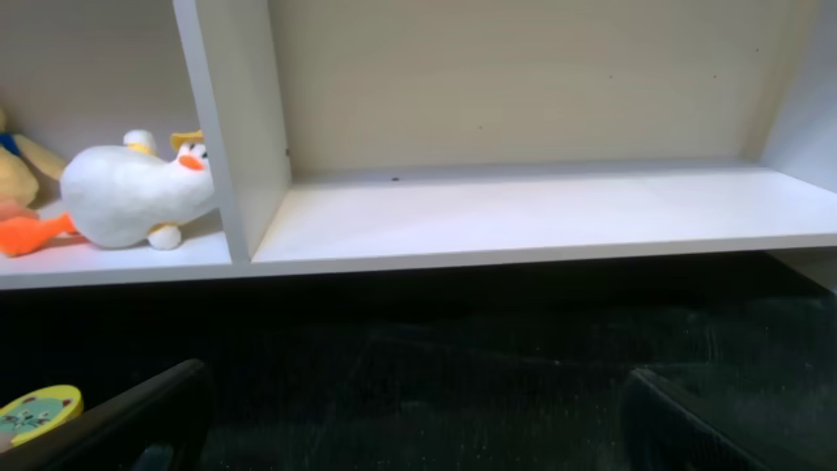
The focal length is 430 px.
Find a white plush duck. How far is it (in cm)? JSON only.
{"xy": [137, 194], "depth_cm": 30.2}
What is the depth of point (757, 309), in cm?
39.0
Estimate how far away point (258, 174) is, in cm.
33.6
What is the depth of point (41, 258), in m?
0.315
